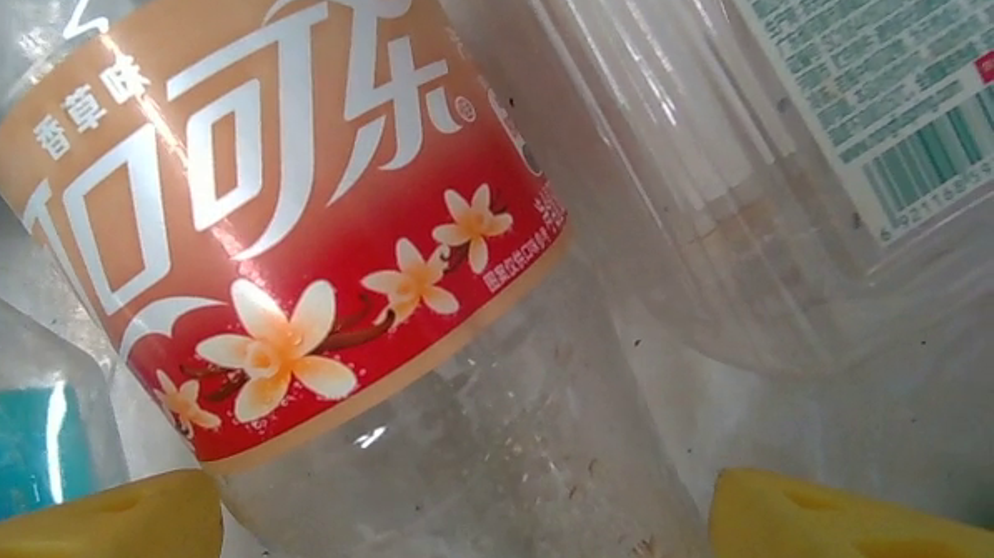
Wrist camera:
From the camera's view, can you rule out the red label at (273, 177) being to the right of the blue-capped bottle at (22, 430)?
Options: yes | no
no
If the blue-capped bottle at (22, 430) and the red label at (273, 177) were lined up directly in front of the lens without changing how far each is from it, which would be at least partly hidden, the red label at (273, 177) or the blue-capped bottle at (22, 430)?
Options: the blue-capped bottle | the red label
the blue-capped bottle
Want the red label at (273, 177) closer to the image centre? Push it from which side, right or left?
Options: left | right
left
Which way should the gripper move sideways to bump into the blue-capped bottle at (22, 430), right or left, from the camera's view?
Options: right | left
left
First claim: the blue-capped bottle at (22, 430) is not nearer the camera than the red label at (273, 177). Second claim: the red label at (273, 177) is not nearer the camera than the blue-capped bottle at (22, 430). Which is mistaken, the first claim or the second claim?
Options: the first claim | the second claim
the second claim
